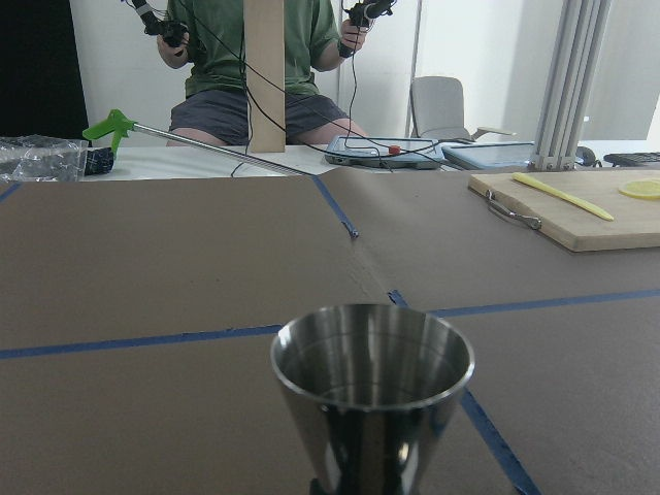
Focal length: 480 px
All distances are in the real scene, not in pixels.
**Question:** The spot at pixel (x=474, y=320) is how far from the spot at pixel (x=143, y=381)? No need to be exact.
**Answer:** 239 millimetres.

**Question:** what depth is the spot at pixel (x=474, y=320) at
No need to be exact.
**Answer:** 368 millimetres.

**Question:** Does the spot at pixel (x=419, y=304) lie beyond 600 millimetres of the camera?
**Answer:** No.

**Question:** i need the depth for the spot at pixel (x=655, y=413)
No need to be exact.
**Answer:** 281 millimetres.

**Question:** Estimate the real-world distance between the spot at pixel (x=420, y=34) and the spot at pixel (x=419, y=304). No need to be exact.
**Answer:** 2518 millimetres.

